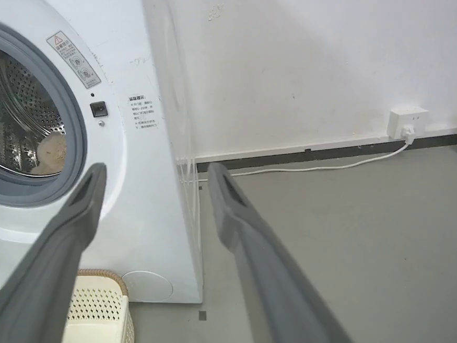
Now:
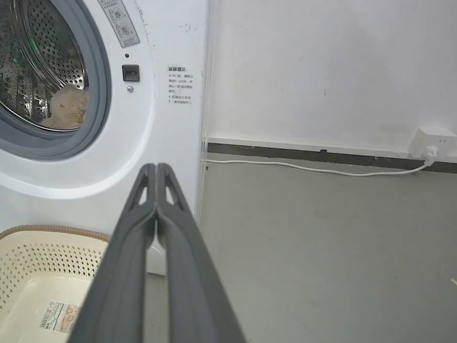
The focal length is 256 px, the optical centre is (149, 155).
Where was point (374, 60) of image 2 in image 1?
[330, 58]
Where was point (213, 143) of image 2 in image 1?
[201, 162]
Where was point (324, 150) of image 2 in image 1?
[308, 149]
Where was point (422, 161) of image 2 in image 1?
[403, 141]
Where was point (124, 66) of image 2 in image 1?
[92, 104]
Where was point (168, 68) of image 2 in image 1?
[129, 99]
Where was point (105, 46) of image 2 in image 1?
[72, 90]
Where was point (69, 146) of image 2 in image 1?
[56, 187]
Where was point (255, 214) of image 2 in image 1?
hidden
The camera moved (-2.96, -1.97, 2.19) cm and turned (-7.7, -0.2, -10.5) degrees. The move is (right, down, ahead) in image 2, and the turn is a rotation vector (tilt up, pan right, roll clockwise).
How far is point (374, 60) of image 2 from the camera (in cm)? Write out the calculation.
In image 1: (330, 58)
Lens distortion: too large to triangulate
Depth by eye ≈ 69.5 cm
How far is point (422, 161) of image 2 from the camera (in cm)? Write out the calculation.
In image 1: (403, 141)
Lens distortion: too large to triangulate
Depth by eye ≈ 78.6 cm
